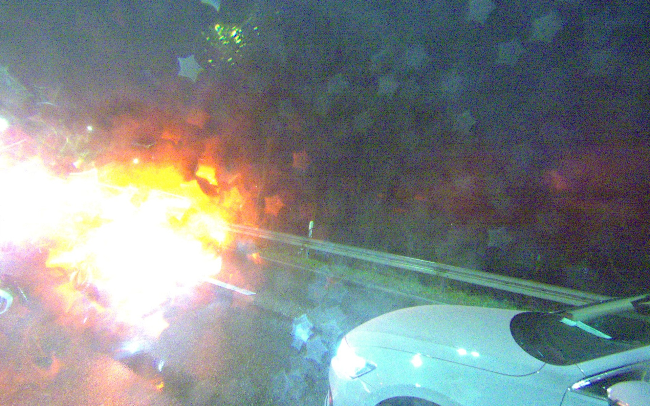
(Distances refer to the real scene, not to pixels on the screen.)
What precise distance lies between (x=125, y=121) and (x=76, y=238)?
1422 inches

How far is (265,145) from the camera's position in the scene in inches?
625

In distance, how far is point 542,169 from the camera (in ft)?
43.2

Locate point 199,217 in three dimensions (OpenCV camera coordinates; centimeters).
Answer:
(-189, 8, 499)

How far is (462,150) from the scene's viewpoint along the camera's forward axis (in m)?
12.2

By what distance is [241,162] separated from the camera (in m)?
16.7

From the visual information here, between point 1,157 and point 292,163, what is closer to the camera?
point 1,157

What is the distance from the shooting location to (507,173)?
23.3 meters

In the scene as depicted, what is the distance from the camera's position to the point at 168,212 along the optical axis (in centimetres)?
502

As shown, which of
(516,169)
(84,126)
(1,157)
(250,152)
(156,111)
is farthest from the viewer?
(156,111)

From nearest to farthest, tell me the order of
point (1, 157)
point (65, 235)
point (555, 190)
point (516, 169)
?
point (65, 235)
point (1, 157)
point (555, 190)
point (516, 169)

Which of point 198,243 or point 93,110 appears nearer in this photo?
point 198,243

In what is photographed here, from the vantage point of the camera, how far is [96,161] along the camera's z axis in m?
34.7

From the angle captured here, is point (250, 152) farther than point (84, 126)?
No

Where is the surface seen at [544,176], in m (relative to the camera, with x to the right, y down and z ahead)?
(8.75, -1.39, 13.38)

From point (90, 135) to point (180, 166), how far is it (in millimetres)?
20159

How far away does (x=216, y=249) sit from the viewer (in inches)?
202

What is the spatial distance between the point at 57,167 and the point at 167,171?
3111 cm

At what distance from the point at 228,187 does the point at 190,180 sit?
226cm

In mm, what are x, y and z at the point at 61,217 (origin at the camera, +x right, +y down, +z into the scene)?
(-3816, 77, 4818)

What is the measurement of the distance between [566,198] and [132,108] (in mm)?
37316

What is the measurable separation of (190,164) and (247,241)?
1084 centimetres

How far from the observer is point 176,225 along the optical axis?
460 centimetres
